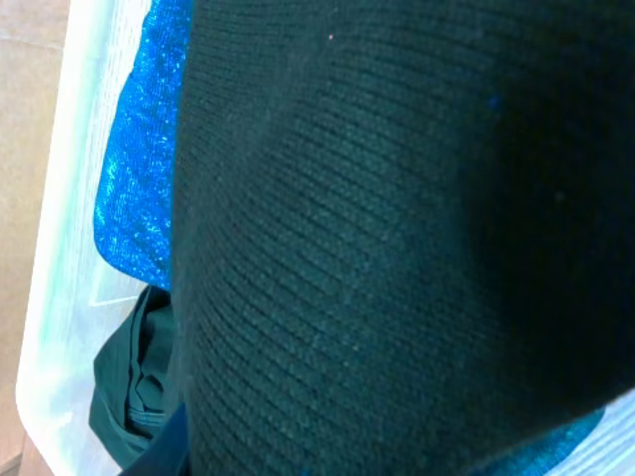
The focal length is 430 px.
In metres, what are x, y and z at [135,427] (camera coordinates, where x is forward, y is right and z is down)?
(0.249, -0.110, 0.115)

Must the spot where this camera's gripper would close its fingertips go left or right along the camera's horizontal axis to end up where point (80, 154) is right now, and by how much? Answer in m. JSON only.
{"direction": "left", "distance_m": 0.116}

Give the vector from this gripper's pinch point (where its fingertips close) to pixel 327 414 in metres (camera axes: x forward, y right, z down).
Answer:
(-0.035, 0.011, -0.010)

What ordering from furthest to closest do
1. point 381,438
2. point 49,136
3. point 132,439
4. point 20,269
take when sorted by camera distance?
point 20,269, point 49,136, point 132,439, point 381,438

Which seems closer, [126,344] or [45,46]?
[126,344]

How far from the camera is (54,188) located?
0.220 metres

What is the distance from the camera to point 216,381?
66 millimetres

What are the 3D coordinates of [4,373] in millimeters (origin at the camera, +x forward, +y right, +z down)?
(527, -415, 181)

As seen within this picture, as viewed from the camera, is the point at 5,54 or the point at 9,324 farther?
the point at 9,324

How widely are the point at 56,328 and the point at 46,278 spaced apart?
4.6cm

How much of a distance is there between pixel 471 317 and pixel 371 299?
1.4 centimetres

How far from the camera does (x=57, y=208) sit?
0.738ft

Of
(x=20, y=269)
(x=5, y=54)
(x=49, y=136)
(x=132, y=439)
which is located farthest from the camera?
(x=20, y=269)

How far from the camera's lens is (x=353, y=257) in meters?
0.064

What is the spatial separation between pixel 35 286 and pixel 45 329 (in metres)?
0.035

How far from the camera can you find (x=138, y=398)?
24.8 cm

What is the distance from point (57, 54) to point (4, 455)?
630 mm

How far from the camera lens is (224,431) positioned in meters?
0.062

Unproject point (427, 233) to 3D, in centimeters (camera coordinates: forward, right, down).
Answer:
(6.4, 1.6, -0.1)

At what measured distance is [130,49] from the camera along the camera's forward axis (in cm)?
20.6

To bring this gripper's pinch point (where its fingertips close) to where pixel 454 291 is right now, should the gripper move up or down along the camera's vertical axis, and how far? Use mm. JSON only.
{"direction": "up", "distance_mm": 27}

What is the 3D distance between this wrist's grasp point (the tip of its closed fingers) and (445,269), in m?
0.052

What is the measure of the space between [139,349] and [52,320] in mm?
64

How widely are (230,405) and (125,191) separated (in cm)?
15.6

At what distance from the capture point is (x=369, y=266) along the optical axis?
6.4 centimetres

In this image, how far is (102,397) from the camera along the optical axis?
267mm

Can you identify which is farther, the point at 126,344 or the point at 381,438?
the point at 126,344
